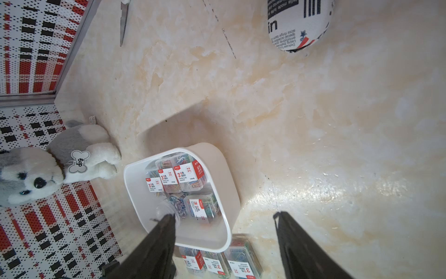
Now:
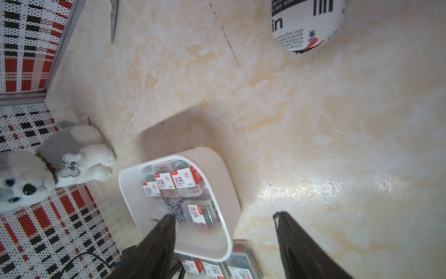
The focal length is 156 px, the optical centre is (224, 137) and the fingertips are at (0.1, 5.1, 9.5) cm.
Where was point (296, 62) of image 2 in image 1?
[291, 61]
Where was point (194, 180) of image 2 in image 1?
[196, 175]
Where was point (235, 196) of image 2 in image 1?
[235, 190]
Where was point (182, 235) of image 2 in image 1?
[184, 229]
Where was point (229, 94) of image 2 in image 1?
[229, 92]
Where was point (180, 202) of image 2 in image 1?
[182, 197]
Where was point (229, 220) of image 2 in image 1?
[229, 214]
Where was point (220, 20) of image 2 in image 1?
[222, 23]
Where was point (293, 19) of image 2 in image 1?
[286, 21]
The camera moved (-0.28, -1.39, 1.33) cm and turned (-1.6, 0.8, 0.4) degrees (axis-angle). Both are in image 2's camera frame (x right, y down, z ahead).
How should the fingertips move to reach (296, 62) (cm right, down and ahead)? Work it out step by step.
In image 1: (291, 61)
Lens distortion: small
Corrected for the turn = (291, 61) rotated by (1.6, -0.8, -0.4) degrees = (289, 56)
Parallax in x = 289 − 296 = -7 px, too small to triangulate
Depth by eye ≈ 17.4 cm
Right of the camera ≈ 8.1 cm
Down from the camera ≈ -7.8 cm
From the fingertips = (right, down, depth) − fingertips = (8.1, -7.8, 17.4) − (0.1, 5.1, 9.5) = (8.0, -12.9, 7.9) cm
If I closed now, would that point be between the fingertips? no
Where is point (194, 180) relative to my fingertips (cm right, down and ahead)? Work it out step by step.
In image 1: (196, 175)
Lens distortion: small
Corrected for the turn = (196, 175) rotated by (1.6, -0.8, -0.4) degrees = (194, 171)
Parallax in y = 171 − 180 = -9 px, too small to triangulate
Depth by eye ≈ 26.8 cm
Right of the camera ≈ -5.1 cm
Down from the camera ≈ 6.9 cm
From the fingertips = (right, down, depth) − fingertips = (-5.1, 6.9, 26.8) − (0.1, 5.1, 9.5) = (-5.2, 1.8, 17.3) cm
If I closed now, would that point be between the fingertips? no
